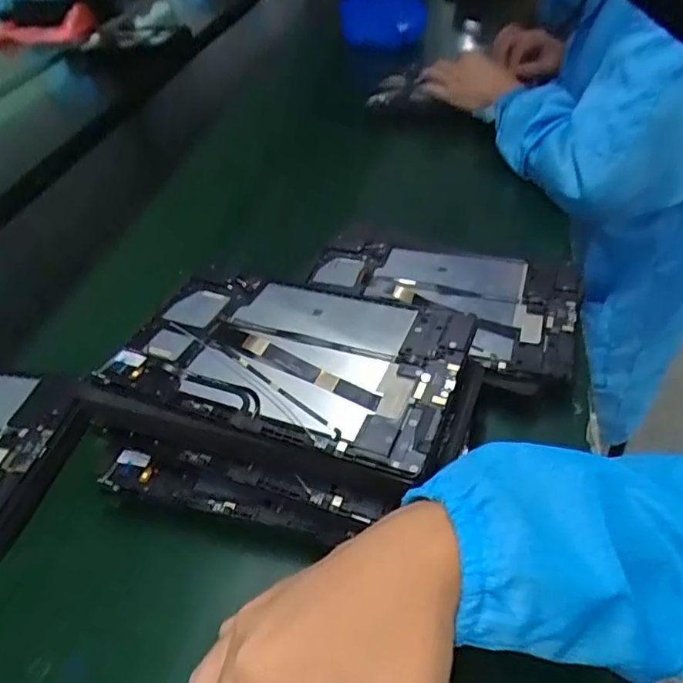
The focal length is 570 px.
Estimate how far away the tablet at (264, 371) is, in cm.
40.5
